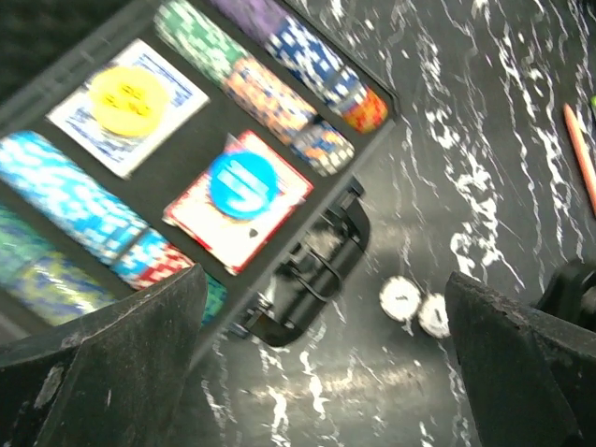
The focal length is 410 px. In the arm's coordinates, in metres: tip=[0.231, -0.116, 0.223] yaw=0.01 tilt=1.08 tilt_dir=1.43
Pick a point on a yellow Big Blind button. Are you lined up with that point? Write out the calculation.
Yellow Big Blind button: pixel (130, 98)
Going straight down, the gripper lands at: (261, 291)
Gap right in the picture: about -0.103 m
Gap up in the picture: about 0.132 m
Picture right, in the arm's axes = (cos(yaw), sin(yaw)) = (cos(0.01), sin(0.01)) = (1.000, 0.010)
Picture up, in the arm's axes = (-sin(yaw), cos(yaw)) = (-0.010, 1.000)
Move = gap right * picture right + gap up * picture up = -0.103 * (1.000, 0.010) + 0.132 * (-0.010, 1.000) = (-0.104, 0.131) m
Target = tip + move = (0.231, -0.116) + (-0.104, 0.131) = (0.127, 0.015) m
Length of the move = sqrt((-0.104)^2 + 0.131^2) = 0.167 m
Lined up (within 0.02 m)? 0.167 >= 0.02, so no
